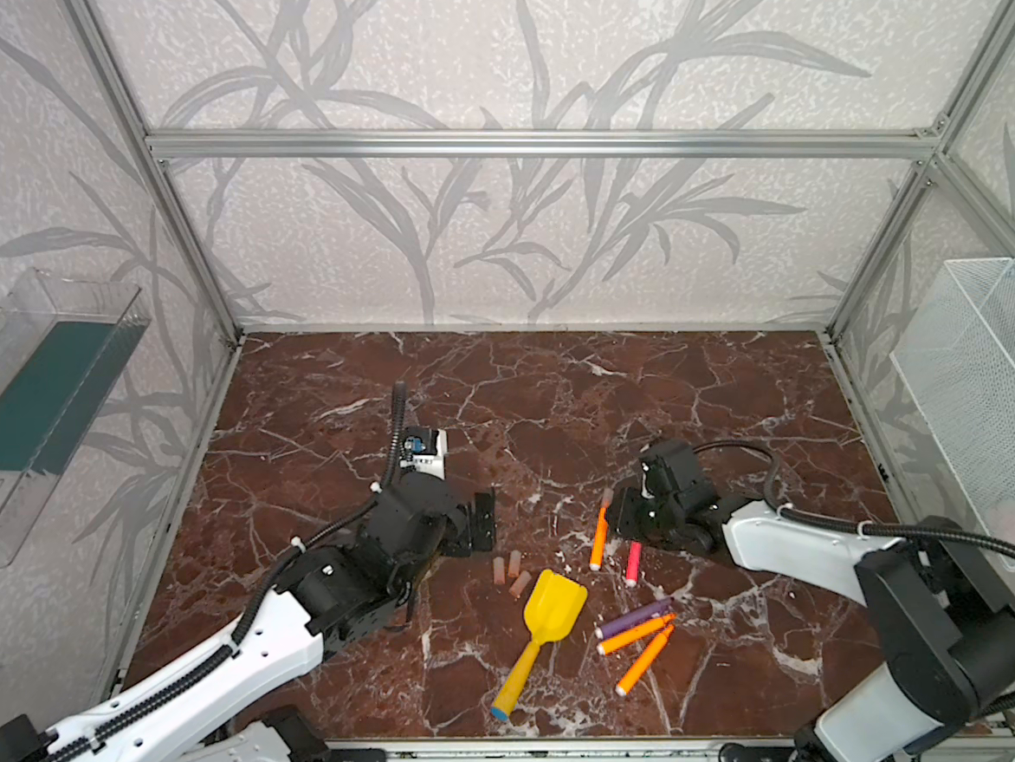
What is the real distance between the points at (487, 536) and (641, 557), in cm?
32.9
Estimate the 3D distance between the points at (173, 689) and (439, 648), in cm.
45.5
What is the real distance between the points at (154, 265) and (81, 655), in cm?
58.3
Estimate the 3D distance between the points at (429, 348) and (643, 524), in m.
0.562
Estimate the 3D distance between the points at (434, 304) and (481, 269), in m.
0.127
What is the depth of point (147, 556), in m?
0.996
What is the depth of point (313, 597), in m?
0.531
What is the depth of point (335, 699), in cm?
81.7
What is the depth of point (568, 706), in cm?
81.1
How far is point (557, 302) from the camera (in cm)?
124.0
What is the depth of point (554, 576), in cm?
90.4
